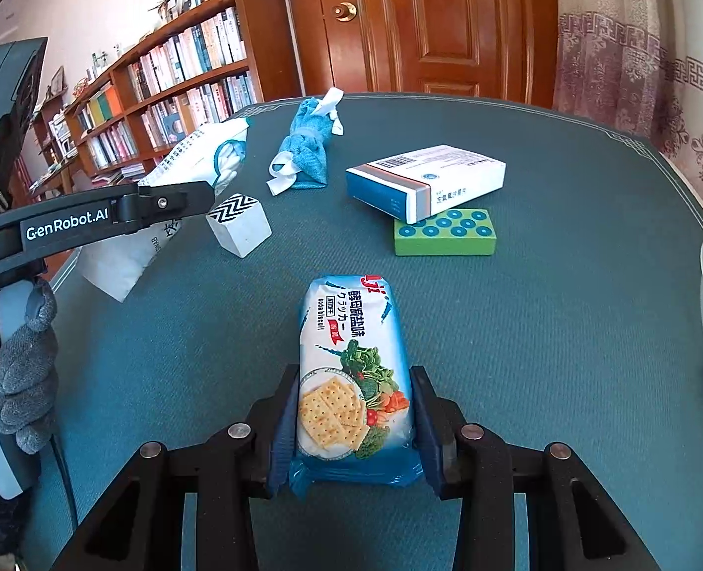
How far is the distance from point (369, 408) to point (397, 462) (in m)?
0.022

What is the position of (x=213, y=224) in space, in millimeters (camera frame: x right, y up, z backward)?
(-95, 42, -193)

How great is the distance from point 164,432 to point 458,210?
0.701ft

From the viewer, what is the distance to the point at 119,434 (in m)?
0.122

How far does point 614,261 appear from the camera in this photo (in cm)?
15.2

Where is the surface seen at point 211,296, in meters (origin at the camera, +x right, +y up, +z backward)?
(-0.090, -0.007, -0.182)

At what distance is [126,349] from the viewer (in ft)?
0.531

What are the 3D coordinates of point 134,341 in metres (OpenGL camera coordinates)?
(-0.147, -0.037, -0.166)

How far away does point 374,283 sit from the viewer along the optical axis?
5.36 inches

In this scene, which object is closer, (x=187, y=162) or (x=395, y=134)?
(x=187, y=162)

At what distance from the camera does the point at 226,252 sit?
21.0cm

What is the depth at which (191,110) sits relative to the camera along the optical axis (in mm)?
944

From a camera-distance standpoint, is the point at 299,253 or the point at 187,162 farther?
the point at 299,253

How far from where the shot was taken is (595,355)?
0.379ft

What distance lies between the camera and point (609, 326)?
124mm

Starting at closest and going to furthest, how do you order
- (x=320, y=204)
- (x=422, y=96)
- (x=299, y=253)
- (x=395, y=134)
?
(x=299, y=253)
(x=320, y=204)
(x=395, y=134)
(x=422, y=96)

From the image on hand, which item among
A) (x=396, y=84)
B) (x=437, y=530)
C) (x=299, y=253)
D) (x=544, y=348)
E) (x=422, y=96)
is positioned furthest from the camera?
(x=396, y=84)

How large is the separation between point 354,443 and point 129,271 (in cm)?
14.6

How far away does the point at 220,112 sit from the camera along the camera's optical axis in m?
0.936

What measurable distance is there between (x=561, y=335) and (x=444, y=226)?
0.298 feet

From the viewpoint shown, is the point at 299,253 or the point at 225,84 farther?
the point at 225,84

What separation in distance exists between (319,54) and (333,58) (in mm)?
53
